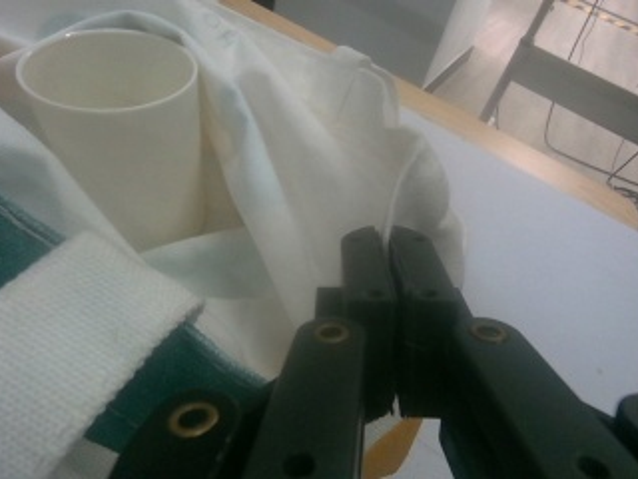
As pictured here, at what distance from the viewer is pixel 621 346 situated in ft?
0.95

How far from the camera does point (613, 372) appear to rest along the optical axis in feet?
0.89

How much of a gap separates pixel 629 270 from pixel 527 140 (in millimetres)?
1652

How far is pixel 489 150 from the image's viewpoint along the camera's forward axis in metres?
0.47

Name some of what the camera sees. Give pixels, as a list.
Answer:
- cup (110, 110)

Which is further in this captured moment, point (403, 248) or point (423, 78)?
point (423, 78)

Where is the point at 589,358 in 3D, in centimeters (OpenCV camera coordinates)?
(18.0, 7.9, 27.6)

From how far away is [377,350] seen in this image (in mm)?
80

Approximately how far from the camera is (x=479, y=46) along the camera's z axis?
2478 millimetres

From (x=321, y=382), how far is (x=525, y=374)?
0.095 ft

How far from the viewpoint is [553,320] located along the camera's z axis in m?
0.29

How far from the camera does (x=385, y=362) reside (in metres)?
0.08

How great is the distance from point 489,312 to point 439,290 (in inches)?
9.02

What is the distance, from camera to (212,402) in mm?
59

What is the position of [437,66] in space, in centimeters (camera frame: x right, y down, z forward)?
(50.5, -73.1, 180.5)

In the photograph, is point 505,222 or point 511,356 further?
point 505,222

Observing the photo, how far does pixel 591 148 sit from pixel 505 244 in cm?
195.6

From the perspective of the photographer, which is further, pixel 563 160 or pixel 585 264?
pixel 563 160
